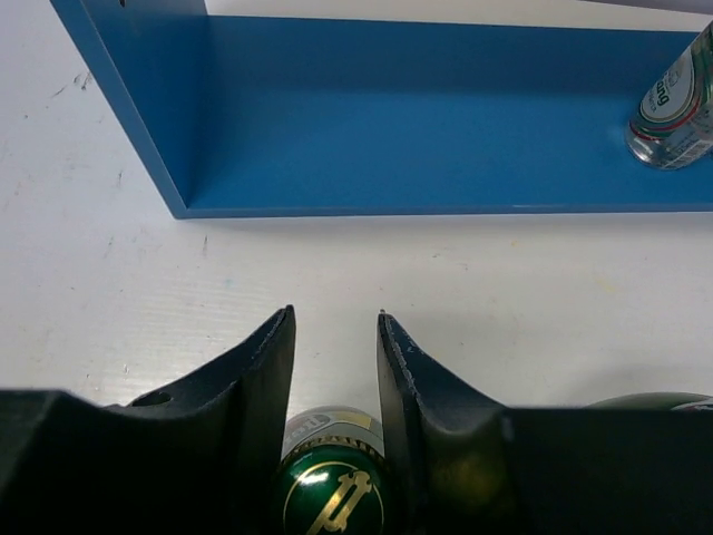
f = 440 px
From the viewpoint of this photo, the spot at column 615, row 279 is 32 centimetres away.
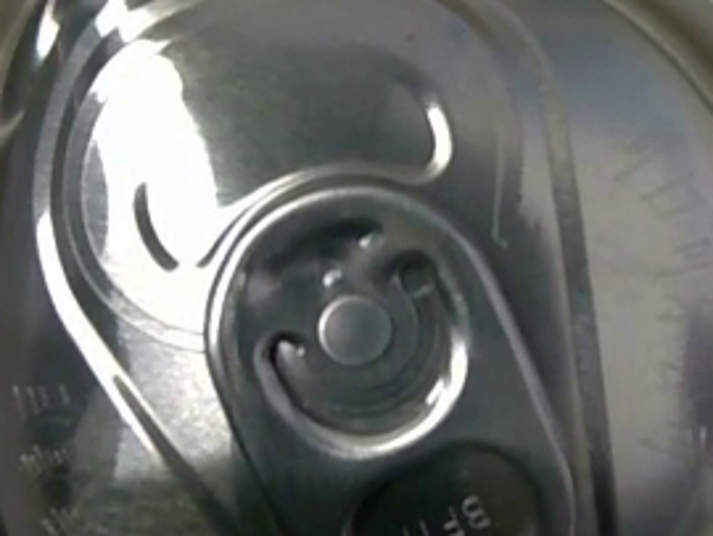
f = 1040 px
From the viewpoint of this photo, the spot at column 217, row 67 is 8 centimetres away.
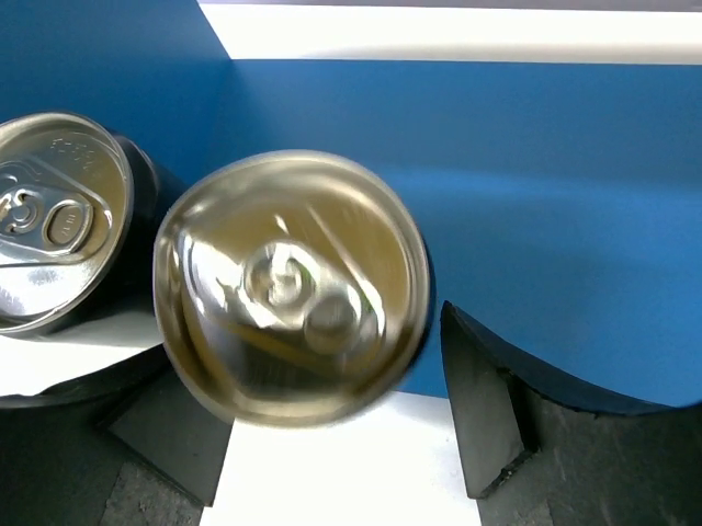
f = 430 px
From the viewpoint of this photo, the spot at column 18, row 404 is 6 centimetres away.
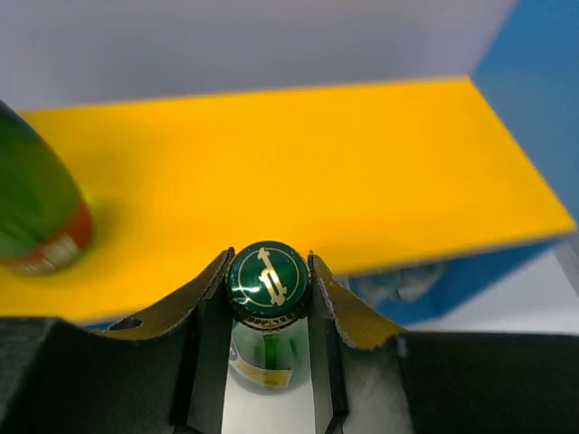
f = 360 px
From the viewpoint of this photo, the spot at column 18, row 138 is 18 centimetres away.
